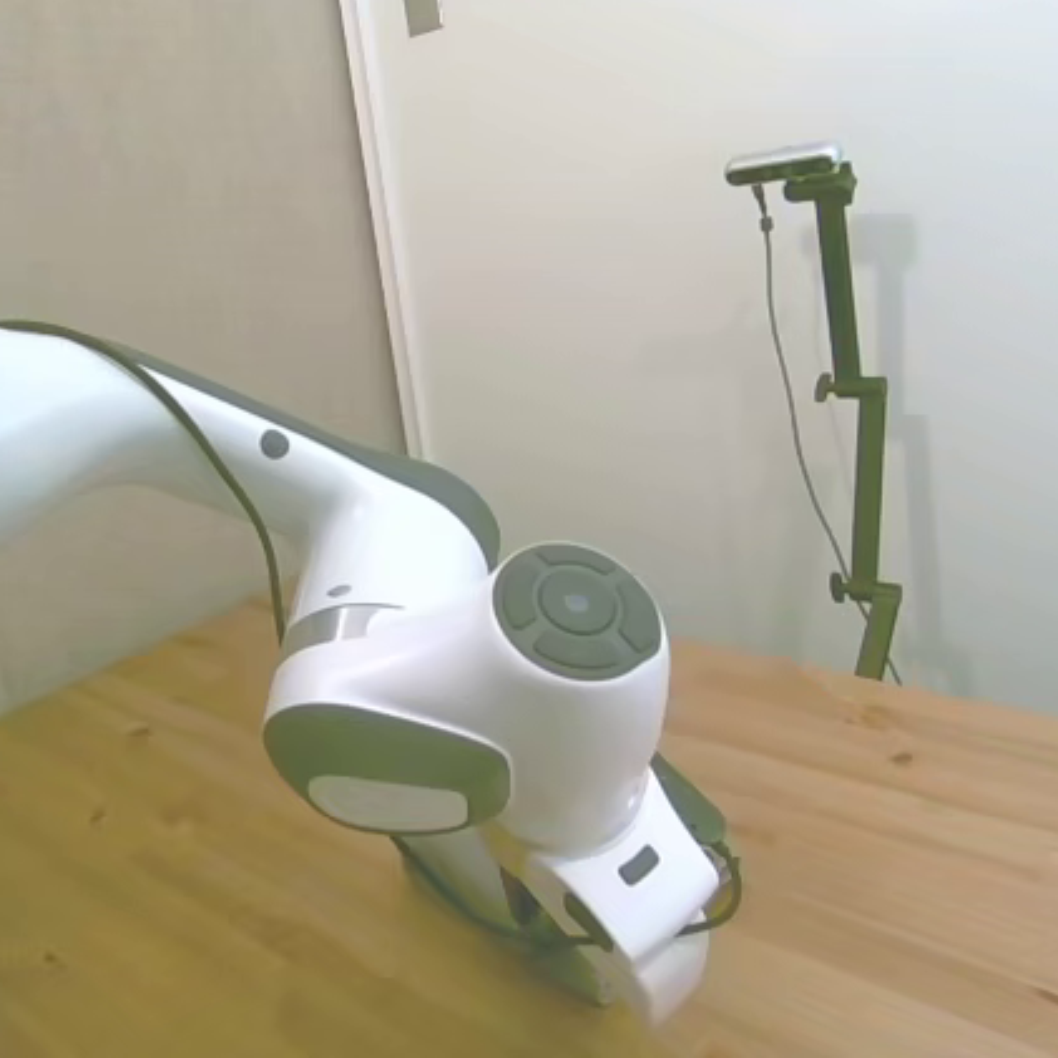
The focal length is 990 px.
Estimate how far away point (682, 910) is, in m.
0.46
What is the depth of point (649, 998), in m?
0.48
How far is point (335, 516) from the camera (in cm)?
48.5
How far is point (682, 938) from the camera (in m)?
0.48
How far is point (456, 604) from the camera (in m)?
0.41
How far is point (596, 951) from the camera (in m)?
0.52
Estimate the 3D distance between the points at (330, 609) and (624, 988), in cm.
26.3
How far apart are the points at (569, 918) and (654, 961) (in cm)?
7.2
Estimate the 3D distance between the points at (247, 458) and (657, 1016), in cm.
34.2
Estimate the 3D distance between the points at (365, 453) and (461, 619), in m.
0.12
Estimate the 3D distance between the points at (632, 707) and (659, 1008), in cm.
19.6
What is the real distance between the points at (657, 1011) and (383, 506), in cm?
28.3
